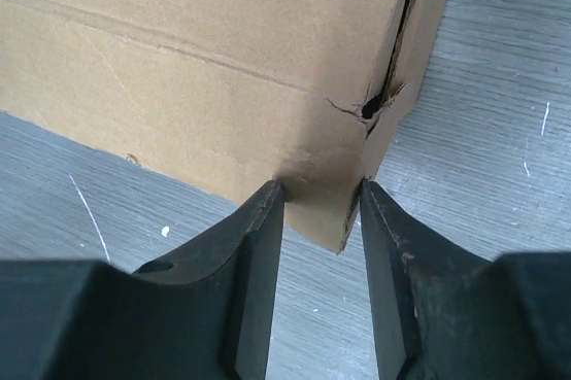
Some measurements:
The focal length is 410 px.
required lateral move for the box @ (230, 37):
Left.
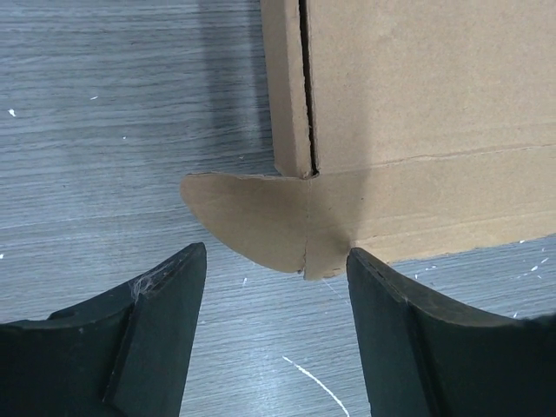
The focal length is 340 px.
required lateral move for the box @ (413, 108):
Right.
